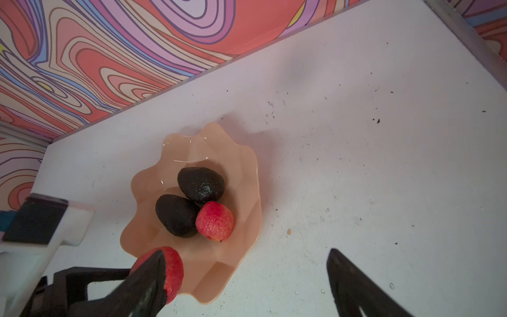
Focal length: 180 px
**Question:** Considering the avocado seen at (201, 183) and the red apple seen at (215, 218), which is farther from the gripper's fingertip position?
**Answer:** avocado

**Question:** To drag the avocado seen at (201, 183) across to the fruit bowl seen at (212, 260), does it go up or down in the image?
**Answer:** down

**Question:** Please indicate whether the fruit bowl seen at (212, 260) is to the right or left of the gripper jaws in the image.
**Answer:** left

